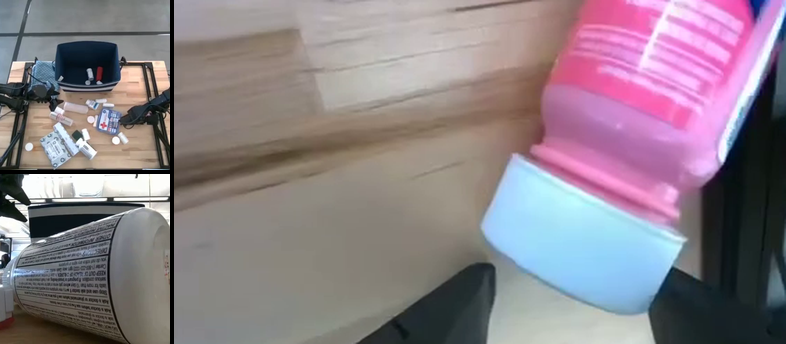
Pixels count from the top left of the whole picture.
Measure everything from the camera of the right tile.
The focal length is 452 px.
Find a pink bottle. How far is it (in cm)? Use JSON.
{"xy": [657, 66], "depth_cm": 7.6}
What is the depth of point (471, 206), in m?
0.10
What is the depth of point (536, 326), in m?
0.13
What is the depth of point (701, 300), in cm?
8.2
